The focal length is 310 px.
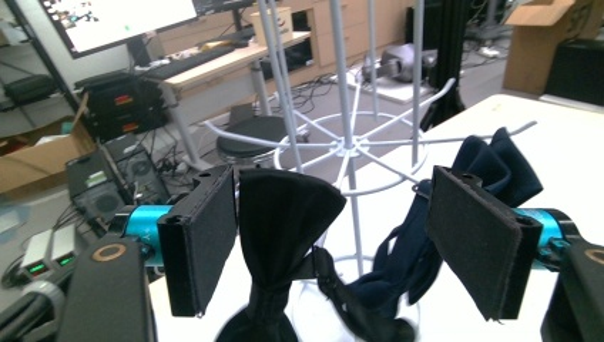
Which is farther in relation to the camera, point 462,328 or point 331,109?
point 331,109

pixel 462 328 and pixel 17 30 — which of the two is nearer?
pixel 462 328

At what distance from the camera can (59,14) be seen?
1.15 metres

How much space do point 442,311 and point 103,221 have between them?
138.0 centimetres

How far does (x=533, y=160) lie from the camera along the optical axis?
1.582ft

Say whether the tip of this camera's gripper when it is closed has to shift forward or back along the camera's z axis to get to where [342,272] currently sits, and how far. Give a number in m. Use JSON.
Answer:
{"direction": "forward", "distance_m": 0.254}

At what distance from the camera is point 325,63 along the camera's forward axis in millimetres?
2917

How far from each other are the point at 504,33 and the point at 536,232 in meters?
3.74

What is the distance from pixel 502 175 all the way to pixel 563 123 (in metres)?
0.59

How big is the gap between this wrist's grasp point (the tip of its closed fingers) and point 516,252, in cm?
6.2

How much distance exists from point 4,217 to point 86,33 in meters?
1.34

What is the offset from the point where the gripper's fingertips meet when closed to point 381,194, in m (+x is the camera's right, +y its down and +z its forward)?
(0.111, 0.029, 0.361)

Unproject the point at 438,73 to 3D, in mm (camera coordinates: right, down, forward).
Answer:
(630, -452, 1429)

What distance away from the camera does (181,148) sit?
2.09 metres

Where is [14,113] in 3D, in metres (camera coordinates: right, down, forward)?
(-2.086, -0.417, 2.229)

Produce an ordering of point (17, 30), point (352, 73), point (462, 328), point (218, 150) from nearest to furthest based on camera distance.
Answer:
point (462, 328), point (218, 150), point (17, 30), point (352, 73)

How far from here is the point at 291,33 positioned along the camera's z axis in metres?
1.51

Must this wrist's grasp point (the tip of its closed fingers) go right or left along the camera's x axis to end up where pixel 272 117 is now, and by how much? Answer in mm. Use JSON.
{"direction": "left", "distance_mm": 135}

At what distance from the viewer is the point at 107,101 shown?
2.29 metres

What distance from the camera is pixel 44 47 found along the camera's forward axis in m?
2.20

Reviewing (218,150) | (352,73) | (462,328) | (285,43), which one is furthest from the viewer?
(352,73)

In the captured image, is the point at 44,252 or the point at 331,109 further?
the point at 331,109

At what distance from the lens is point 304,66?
2.83 m

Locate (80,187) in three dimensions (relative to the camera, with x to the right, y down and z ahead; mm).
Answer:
(-890, 67, 1231)

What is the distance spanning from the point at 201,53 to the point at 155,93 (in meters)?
1.16

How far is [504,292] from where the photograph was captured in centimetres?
6.7
